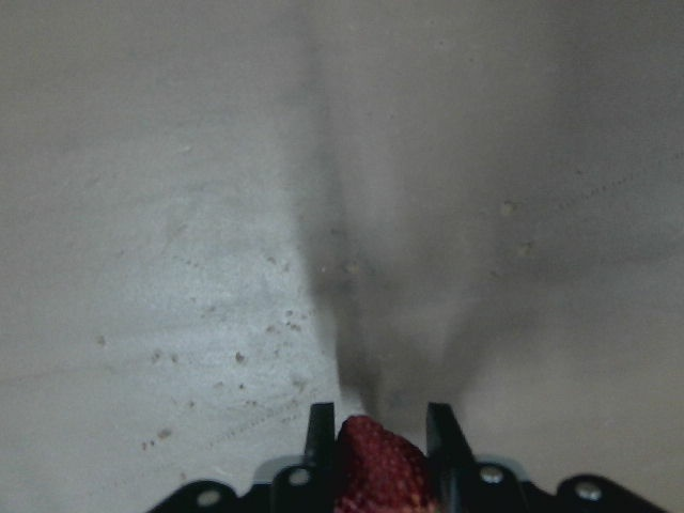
From the camera, how far is the strawberry? A rough figure will do.
0.14 m.
